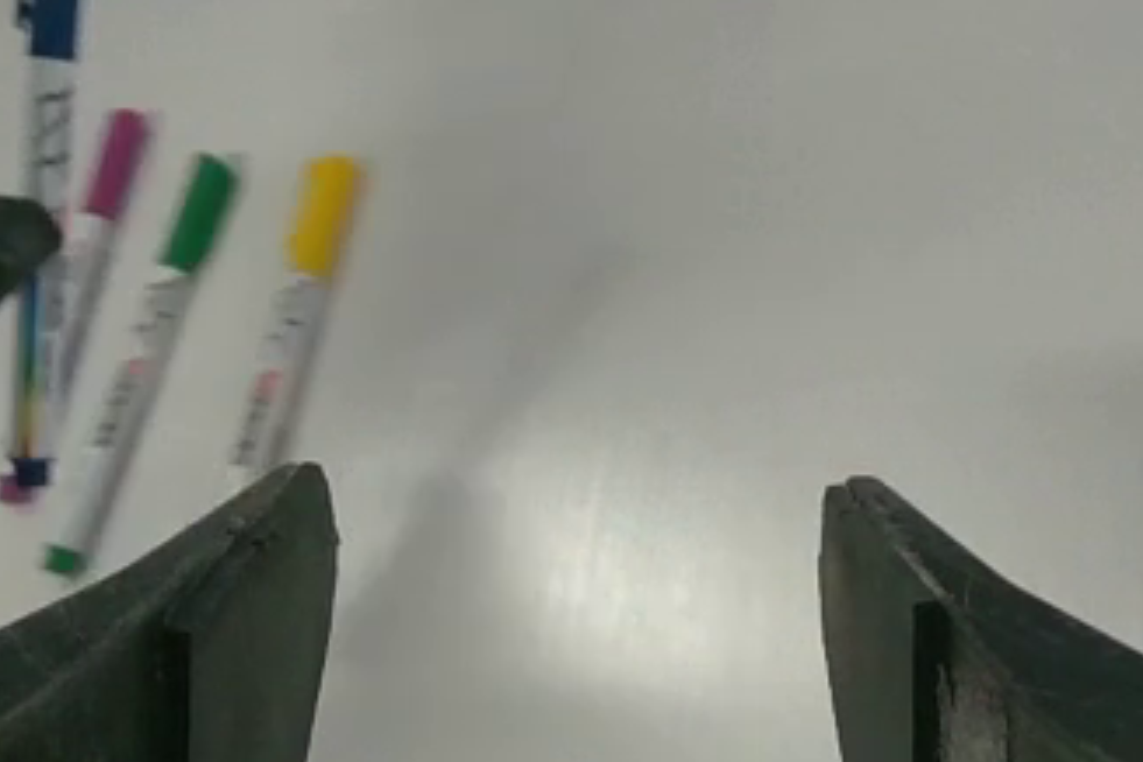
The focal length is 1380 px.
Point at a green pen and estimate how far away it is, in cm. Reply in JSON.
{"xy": [211, 187], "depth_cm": 44.2}
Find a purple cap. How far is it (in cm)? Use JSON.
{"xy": [127, 127], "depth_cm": 47.4}
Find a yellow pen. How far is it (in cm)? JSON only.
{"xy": [330, 180], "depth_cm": 41.9}
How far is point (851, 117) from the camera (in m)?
0.36
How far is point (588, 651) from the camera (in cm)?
32.6
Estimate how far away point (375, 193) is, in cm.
42.0
